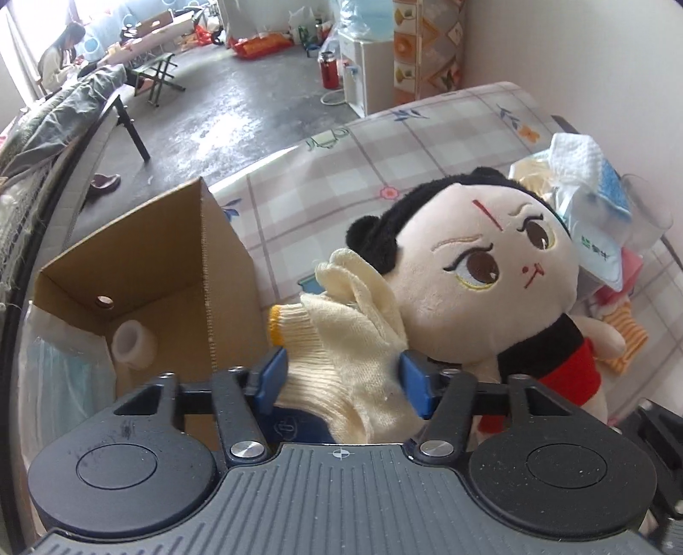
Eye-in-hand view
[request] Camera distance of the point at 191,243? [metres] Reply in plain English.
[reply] It's roughly 0.260m from the lens.
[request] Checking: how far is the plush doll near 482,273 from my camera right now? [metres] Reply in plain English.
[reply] Roughly 0.159m from the viewpoint.
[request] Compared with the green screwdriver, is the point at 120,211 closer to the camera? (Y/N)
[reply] This image doesn't seem to have a green screwdriver in it.
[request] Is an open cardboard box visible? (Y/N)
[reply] Y
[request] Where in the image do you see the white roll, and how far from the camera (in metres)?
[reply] 132,344, 0.264m
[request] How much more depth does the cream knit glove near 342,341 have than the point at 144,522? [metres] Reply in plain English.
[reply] About 0.096m further away.
